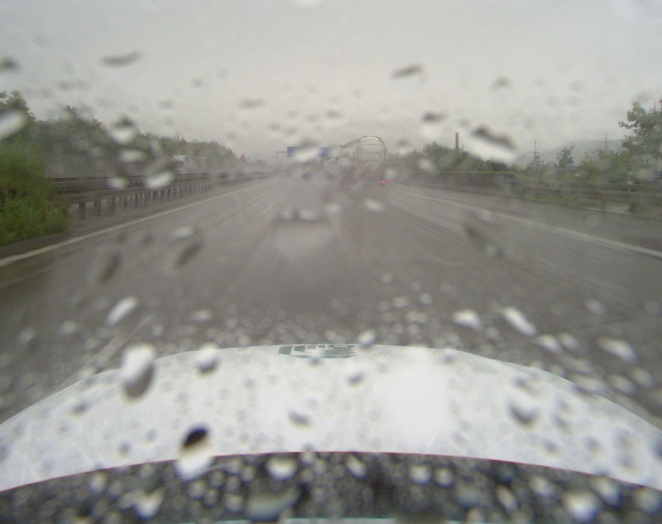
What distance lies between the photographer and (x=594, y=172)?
105 feet

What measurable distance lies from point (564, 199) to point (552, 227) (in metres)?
7.49

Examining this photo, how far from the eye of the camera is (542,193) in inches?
781

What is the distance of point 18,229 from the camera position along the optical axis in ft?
32.7

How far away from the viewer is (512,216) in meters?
14.5

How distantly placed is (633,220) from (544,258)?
22.4ft

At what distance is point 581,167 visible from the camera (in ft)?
108

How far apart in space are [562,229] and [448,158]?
4898 cm

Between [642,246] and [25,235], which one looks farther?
[25,235]

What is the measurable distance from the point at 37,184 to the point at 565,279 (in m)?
12.0

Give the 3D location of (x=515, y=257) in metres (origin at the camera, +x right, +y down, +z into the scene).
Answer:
(3.04, -0.13, 8.05)

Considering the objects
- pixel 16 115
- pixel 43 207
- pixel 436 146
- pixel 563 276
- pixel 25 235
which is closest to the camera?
pixel 563 276

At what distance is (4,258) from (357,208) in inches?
972

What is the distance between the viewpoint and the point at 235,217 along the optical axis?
59.6 metres

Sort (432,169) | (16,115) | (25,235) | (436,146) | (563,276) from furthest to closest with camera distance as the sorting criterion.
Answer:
(436,146)
(432,169)
(16,115)
(25,235)
(563,276)

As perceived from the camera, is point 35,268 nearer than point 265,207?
Yes

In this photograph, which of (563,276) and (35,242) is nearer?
(563,276)

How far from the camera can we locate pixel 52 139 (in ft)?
166

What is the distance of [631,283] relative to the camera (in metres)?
6.27

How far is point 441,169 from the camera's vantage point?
2241 inches

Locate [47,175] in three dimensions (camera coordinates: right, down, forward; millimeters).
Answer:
(-7499, -2257, 11866)

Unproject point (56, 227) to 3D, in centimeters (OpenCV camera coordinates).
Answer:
(-688, -87, 1154)

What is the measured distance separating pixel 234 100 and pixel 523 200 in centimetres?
4510
